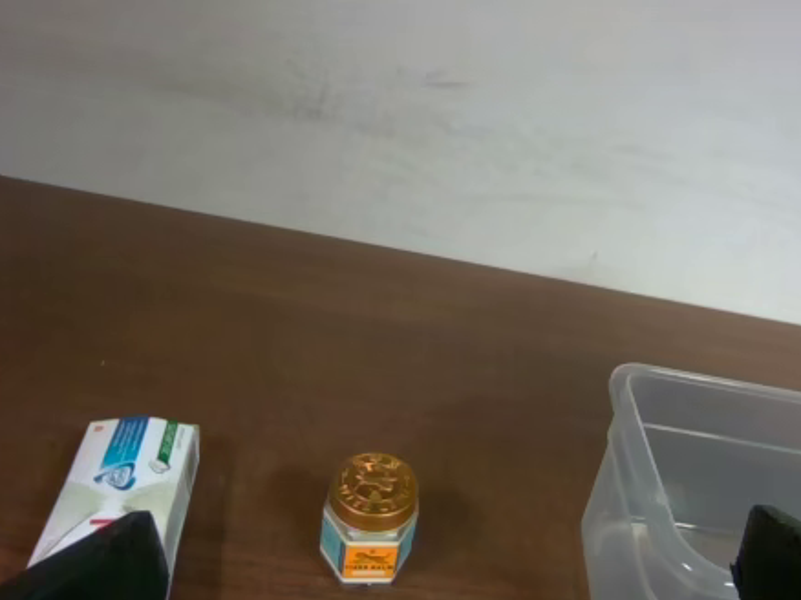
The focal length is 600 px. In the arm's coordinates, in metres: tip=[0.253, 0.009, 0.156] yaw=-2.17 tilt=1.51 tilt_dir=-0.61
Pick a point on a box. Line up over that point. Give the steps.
Box: at (136, 463)
Going straight down, the gripper lands: below the image
Offset right in the image ≈ -0.126 m
Offset up in the image ≈ 0.140 m
Image right, in the arm's axes = (cos(yaw), sin(yaw)) = (cos(-2.17), sin(-2.17)) = (-0.564, -0.826)
Image up, in the arm's axes = (-sin(yaw), cos(yaw)) = (0.826, -0.564)
Move = offset right * image right + offset up * image up = -0.126 * (-0.564, -0.826) + 0.140 * (0.826, -0.564) = (0.187, 0.025) m
Target = tip + move = (0.253, 0.009) + (0.187, 0.025) = (0.440, 0.034) m
Length of the move = sqrt(0.187^2 + 0.025^2) = 0.189 m
Lined up before the move (within 0.02 m)? 0.189 >= 0.02, so no
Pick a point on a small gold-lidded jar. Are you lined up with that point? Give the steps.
Small gold-lidded jar: at (372, 500)
Going straight down, the gripper lands: below the image
Offset right in the image ≈ -0.015 m
Offset up in the image ≈ 0.120 m
Image right, in the arm's axes = (cos(yaw), sin(yaw)) = (cos(-2.17), sin(-2.17)) = (-0.564, -0.826)
Image up, in the arm's axes = (-sin(yaw), cos(yaw)) = (0.826, -0.564)
Move = offset right * image right + offset up * image up = -0.015 * (-0.564, -0.826) + 0.120 * (0.826, -0.564) = (0.108, -0.055) m
Target = tip + move = (0.253, 0.009) + (0.108, -0.055) = (0.361, -0.046) m
Length of the move = sqrt(0.108^2 + (-0.055)^2) = 0.121 m
Lined up (within 0.02 m)? 0.121 >= 0.02, so no
